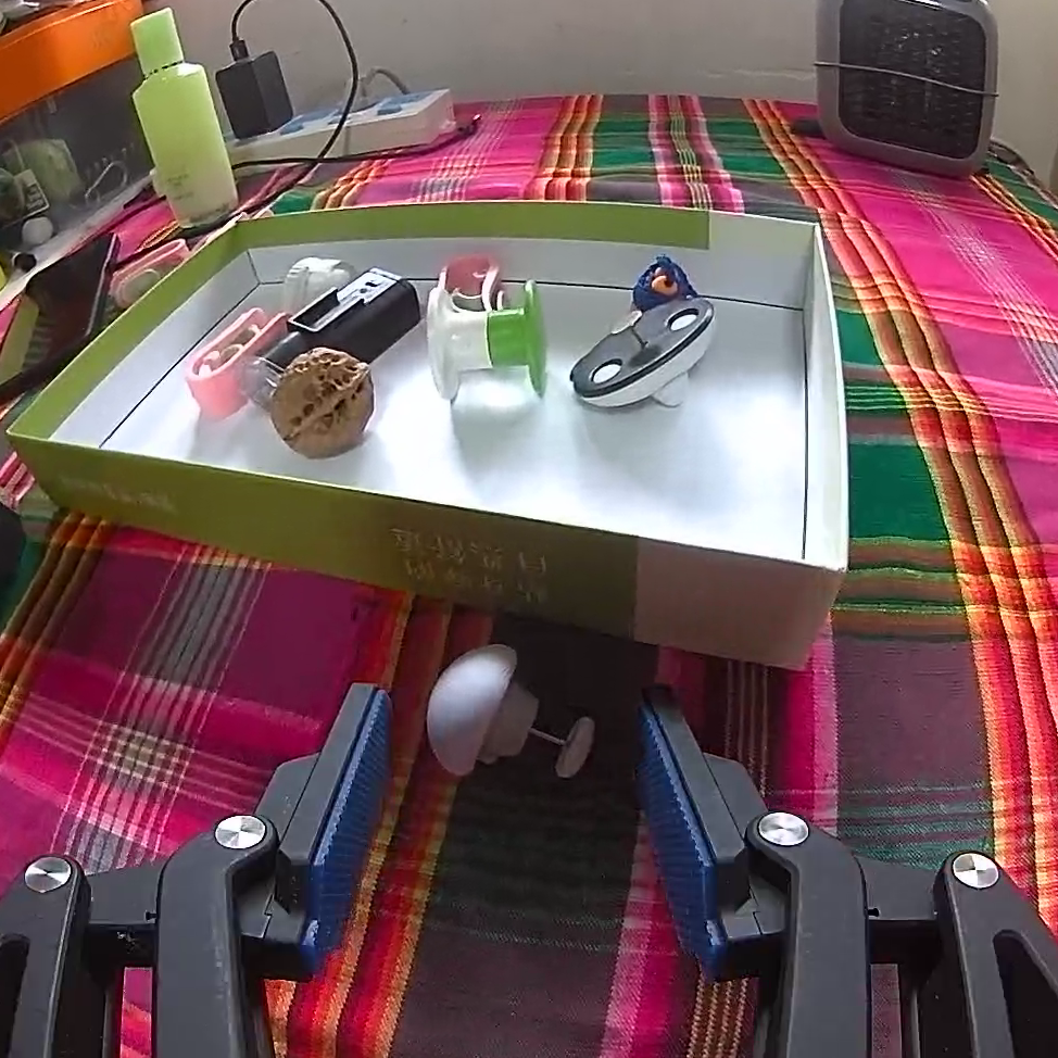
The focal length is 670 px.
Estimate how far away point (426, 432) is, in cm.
19.5
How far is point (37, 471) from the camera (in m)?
0.19
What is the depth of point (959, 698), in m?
0.12
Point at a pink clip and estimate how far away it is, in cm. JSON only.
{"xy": [215, 373], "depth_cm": 20.5}
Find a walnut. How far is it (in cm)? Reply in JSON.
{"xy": [324, 402], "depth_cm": 17.7}
